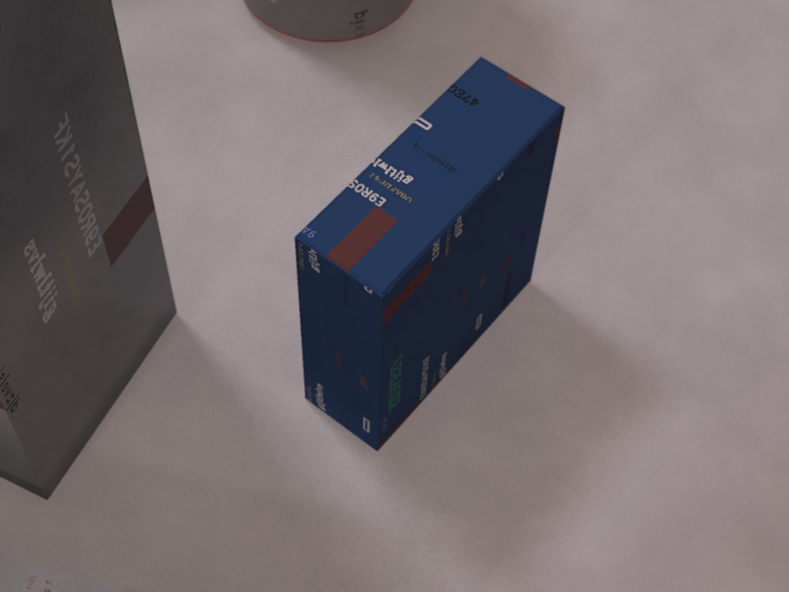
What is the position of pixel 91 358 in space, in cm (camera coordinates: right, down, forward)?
(-8.3, 1.7, 37.7)

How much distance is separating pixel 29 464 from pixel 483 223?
0.452 ft

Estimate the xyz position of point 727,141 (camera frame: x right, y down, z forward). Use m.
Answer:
(0.113, -0.052, 0.464)

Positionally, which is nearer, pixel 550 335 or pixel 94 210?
pixel 94 210

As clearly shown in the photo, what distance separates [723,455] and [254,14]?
22.3 centimetres

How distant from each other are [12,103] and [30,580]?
0.431 ft

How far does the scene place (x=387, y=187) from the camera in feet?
1.13

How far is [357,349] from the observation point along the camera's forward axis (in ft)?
1.17

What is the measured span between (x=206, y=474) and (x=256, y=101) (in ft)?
0.46

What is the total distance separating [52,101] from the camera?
0.30 m

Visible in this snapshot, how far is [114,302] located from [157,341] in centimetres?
4.3

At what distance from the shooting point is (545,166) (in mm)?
375

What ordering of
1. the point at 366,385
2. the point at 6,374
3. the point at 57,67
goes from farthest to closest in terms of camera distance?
1. the point at 366,385
2. the point at 6,374
3. the point at 57,67

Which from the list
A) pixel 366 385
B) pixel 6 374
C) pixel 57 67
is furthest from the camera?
pixel 366 385

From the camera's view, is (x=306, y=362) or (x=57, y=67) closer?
(x=57, y=67)

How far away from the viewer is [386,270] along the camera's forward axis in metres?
0.33

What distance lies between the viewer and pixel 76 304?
1.163ft

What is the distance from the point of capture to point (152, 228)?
37.9cm

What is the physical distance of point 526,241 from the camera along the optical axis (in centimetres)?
40.2

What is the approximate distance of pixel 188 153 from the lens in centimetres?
45.6

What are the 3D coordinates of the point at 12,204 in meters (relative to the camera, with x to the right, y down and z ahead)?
(-0.085, -0.020, 0.304)

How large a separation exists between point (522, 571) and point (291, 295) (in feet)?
0.37

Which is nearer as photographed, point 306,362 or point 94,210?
point 94,210
